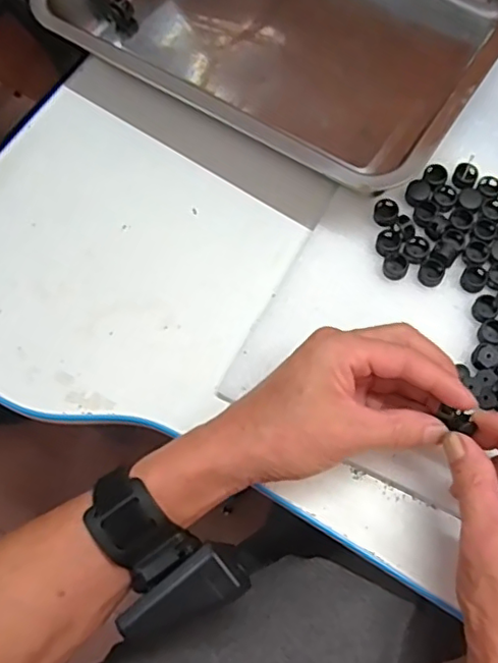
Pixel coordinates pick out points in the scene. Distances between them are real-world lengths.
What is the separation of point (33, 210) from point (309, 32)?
0.251 metres

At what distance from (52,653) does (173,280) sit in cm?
24.1

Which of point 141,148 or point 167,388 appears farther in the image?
point 141,148

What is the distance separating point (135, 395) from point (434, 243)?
22.4 cm

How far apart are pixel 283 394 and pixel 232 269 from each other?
0.457 ft

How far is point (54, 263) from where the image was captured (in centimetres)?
45.0

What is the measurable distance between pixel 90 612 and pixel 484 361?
0.899 feet

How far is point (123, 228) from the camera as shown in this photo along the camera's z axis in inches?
17.94

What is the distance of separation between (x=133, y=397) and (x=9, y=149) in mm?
221

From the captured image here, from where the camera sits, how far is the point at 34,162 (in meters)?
0.482

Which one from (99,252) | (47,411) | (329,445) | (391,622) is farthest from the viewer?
(99,252)

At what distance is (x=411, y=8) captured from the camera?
0.498 m

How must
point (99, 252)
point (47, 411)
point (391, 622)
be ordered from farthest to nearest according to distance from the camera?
point (99, 252) > point (47, 411) > point (391, 622)

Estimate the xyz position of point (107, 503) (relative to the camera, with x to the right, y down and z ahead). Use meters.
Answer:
(-0.073, 0.091, 0.323)

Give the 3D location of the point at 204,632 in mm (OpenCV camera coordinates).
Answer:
(-29, 196, 385)

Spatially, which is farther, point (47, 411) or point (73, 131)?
point (73, 131)

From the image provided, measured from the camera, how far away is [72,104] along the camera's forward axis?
500 mm

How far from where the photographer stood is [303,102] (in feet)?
1.530

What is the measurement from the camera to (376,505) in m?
0.367

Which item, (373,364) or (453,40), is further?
(453,40)

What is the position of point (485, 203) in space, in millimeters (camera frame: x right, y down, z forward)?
(165, -89, 419)

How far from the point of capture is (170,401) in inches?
15.90

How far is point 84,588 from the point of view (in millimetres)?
324
